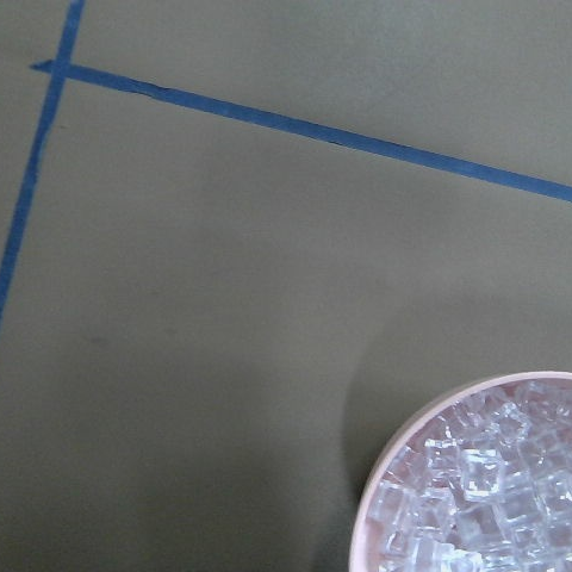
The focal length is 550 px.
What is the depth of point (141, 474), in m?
0.374
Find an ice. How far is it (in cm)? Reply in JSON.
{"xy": [483, 467], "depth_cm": 31.8}
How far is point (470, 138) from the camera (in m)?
0.383
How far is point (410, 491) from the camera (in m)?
0.339
